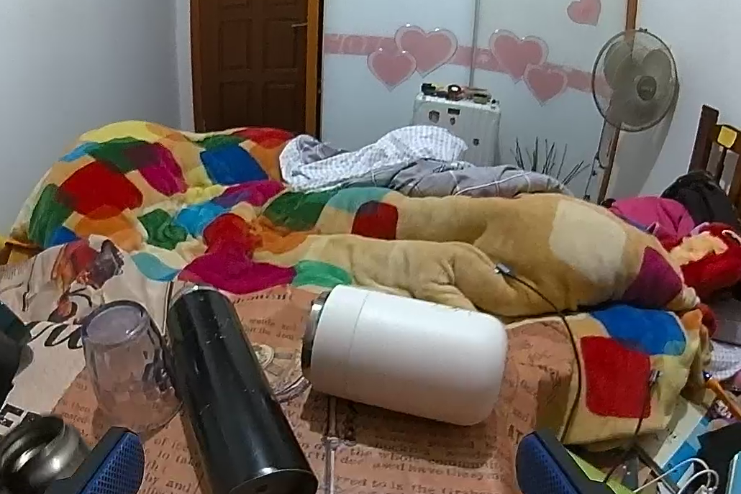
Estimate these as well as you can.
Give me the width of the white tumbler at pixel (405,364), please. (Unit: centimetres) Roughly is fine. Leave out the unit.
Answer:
8
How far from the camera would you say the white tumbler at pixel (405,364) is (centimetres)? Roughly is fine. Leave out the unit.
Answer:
29
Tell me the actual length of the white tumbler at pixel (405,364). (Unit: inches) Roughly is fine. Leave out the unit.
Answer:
6
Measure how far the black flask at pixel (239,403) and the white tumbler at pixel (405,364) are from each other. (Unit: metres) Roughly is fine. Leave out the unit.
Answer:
0.11
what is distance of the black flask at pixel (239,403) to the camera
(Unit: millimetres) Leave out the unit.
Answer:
269
